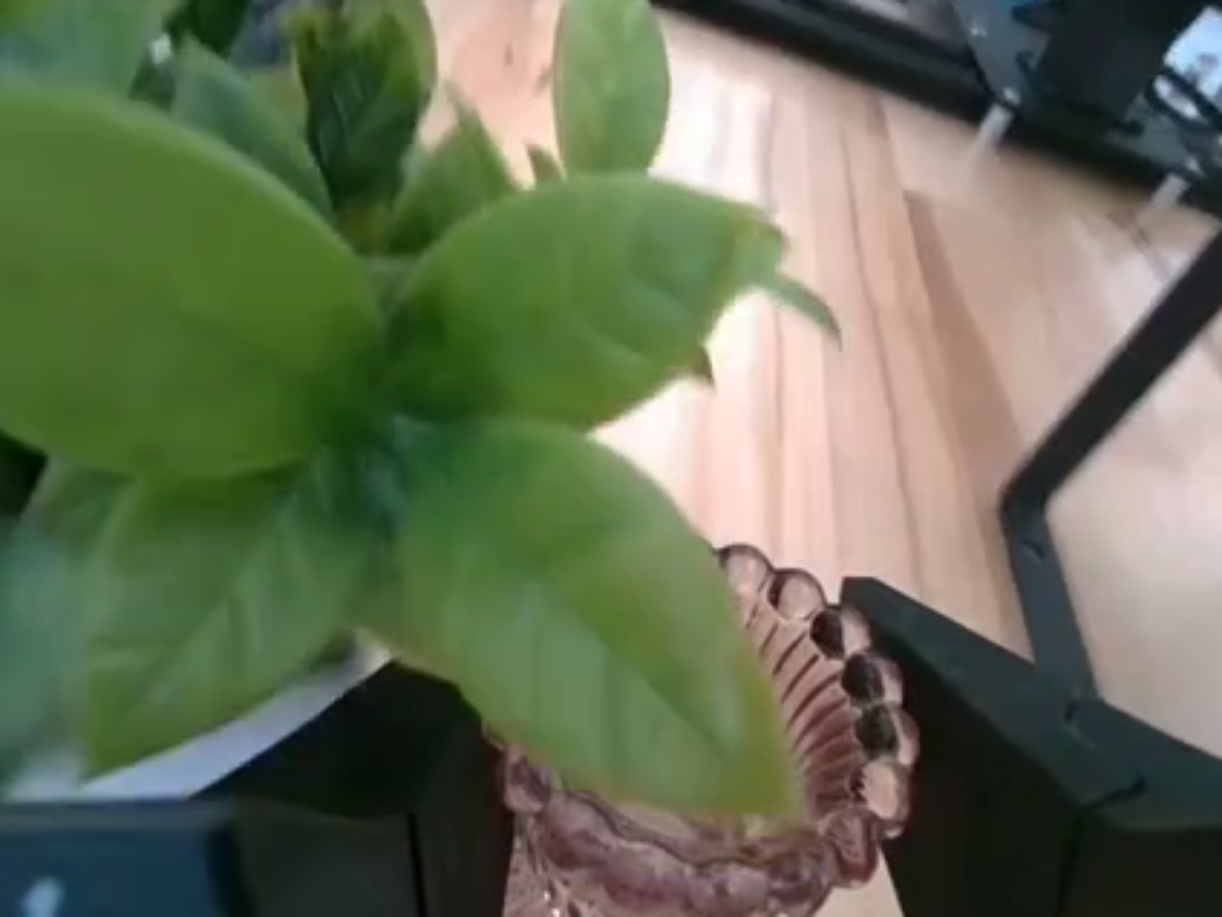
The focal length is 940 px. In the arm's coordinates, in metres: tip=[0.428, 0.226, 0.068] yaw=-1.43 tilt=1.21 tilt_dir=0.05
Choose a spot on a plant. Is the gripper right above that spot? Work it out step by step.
Plant: at (113, 272)
Where the gripper would land: (550, 908)
Error right in the image ≈ -0.053 m
Error up in the image ≈ -0.023 m (measured parallel to the ground, though from here the point appears above the landing spot)
Image right, in the arm's axes = (cos(yaw), sin(yaw)) = (cos(-1.43), sin(-1.43)) = (0.140, -0.990)
Image up, in the arm's axes = (-sin(yaw), cos(yaw)) = (0.990, 0.140)
Move = error right · image right + error up · image up = -0.053 · (0.140, -0.990) + (-0.023) · (0.990, 0.140) = (-0.030, 0.049) m
Goal = tip + move = (0.428, 0.226) + (-0.030, 0.049) = (0.398, 0.275) m
Length of the move = √((-0.030)² + 0.049²) = 0.057 m
Lined up (within 0.02 m)? 0.057 ≥ 0.02, so no
